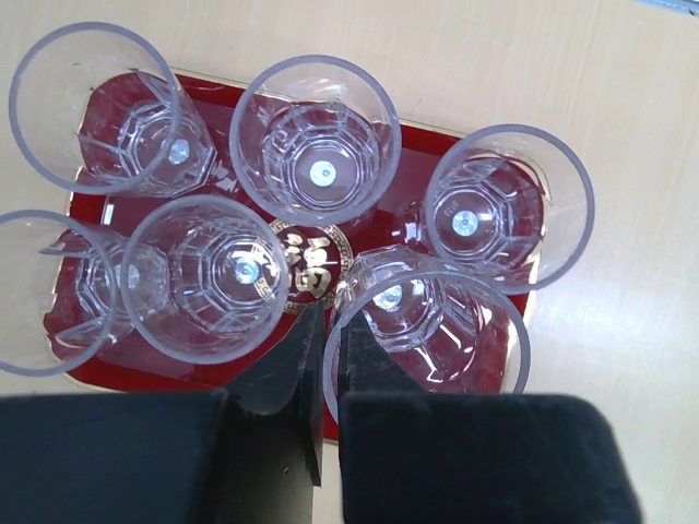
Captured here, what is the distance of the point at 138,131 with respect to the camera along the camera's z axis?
21.9cm

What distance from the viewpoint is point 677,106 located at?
0.231 metres

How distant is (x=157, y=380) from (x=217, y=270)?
0.229 ft

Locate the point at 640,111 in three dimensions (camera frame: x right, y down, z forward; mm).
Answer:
(158, -86, 231)

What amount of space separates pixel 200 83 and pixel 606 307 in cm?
25.2

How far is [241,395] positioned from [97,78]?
17.7 cm

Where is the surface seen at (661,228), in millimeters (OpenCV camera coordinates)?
(170, -22, 233)

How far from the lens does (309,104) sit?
0.198 m

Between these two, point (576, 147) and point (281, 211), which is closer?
point (281, 211)

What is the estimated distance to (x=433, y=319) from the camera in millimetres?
212

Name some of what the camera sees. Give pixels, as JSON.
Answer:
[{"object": "dark red tray", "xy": [406, 155]}]

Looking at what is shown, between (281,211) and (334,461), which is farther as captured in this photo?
(334,461)

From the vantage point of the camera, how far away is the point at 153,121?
21.9cm

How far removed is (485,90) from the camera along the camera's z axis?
0.761 ft

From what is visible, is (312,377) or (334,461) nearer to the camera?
(312,377)

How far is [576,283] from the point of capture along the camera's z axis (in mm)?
234

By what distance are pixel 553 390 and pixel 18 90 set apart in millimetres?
282

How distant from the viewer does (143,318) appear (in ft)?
0.541
